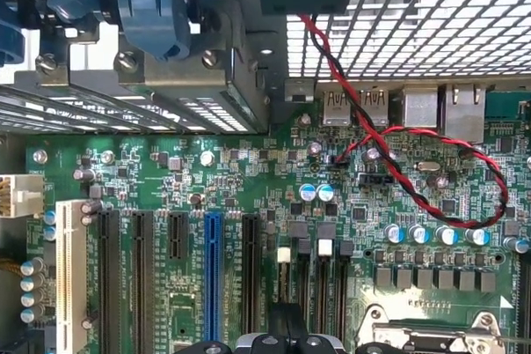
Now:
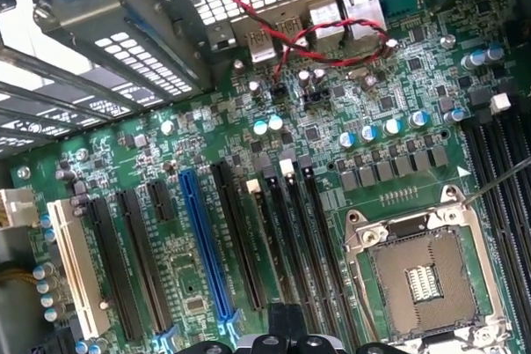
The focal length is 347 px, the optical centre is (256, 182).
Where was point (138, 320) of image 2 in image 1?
[117, 347]
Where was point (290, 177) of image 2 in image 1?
[325, 257]
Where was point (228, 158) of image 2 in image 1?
[262, 211]
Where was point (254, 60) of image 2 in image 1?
[325, 122]
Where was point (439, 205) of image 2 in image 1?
[469, 331]
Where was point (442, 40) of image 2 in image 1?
[530, 159]
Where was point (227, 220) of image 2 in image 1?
[243, 276]
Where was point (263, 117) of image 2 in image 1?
[313, 180]
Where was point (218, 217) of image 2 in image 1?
[233, 269]
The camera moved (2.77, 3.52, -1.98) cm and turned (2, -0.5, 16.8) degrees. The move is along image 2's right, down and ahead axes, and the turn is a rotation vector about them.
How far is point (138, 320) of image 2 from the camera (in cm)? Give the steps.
Same point in image 1: (117, 347)
Lens distortion: small
Corrected for the turn = (117, 347) rotated by (-2, 0.5, -16.8) degrees = (174, 395)
Shift in y = 395 - 320 = 75 px
Pixels from centre = 395 - 182 = 213 px
Depth = (focal length * move down - pixels from centre * move ahead) / shift = (347 * 3.52 - 213 * (-1.98)) / 75 = (1221.44 - (-421.74)) / 75 = 1643.18 / 75 = 21.9 cm
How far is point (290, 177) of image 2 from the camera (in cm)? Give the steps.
Same point in image 1: (325, 257)
Lens distortion: small
Corrected for the turn = (325, 257) rotated by (-2, 0.5, -16.8) degrees = (349, 246)
Shift in y = 246 - 177 = 69 px
Pixels from centre = 246 - 182 = 64 px
Depth = (focal length * move down - pixels from centre * move ahead) / shift = (347 * 3.52 - 64 * (-1.98)) / 69 = (1221.44 - (-126.72)) / 69 = 1348.16 / 69 = 19.5 cm
